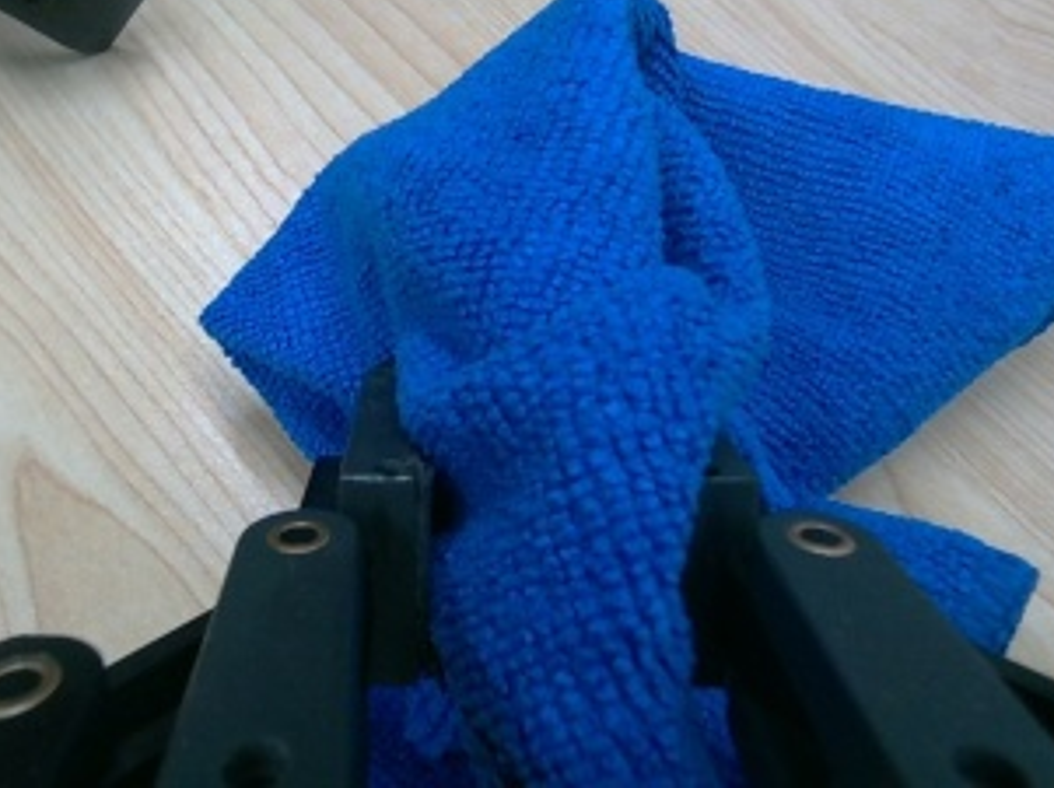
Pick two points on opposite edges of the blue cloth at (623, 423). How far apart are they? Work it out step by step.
Actual size ≈ 12.3 cm
Endpoints: (234, 284), (1031, 570)
Apparent size = sqrt((1031 - 234)^2 + (570 - 284)^2) = 847 px
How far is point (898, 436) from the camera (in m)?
0.114
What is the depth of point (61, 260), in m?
0.161
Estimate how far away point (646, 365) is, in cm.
7.4
